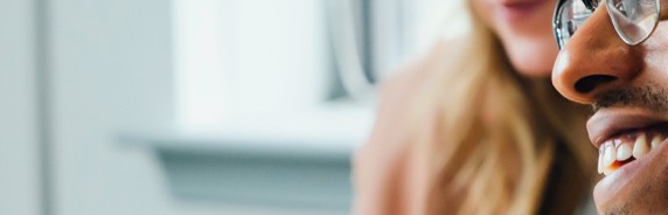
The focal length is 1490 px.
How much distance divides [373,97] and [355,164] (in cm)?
51

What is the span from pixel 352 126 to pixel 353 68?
0.71ft

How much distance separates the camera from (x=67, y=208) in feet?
6.98

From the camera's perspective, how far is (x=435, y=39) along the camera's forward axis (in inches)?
68.1

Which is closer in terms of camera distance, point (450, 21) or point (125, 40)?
point (450, 21)

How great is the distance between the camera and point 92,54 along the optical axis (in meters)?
2.04

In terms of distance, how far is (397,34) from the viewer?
7.26ft

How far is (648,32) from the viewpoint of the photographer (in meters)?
0.77

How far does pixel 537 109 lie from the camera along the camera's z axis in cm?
154

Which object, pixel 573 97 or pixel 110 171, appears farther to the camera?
pixel 110 171

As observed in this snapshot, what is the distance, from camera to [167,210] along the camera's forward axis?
2060 mm

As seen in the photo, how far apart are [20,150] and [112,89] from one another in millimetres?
178

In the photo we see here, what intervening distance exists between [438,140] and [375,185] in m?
0.09

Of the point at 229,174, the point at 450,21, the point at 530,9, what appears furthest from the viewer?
the point at 229,174

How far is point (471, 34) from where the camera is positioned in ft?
5.17

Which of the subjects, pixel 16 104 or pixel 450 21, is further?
pixel 16 104

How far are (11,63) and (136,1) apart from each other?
0.22 meters

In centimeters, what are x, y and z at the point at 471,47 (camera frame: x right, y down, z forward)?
(15, -6, 158)

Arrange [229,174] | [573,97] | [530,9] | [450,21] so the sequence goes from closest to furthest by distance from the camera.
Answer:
1. [573,97]
2. [530,9]
3. [450,21]
4. [229,174]

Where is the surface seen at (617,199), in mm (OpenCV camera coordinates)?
(153, 50, 797)

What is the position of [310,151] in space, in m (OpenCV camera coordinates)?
(-0.03, 0.05, 1.88)

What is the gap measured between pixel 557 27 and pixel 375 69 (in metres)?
1.27

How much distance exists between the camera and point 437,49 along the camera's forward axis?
169 cm
